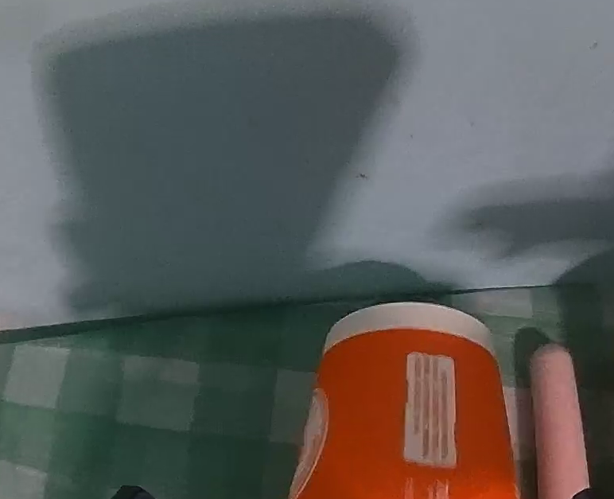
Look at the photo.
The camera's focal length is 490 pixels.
### What's the length of the vector from the surface at (146,307) to the surface at (487,80)?
~16.8 centimeters

### distance from camera to the surface at (503,411)?
It's 12.5 centimeters away.

### Check whether the distance from the camera to the surface at (487,80) exceeds 6.2 centimeters.
yes

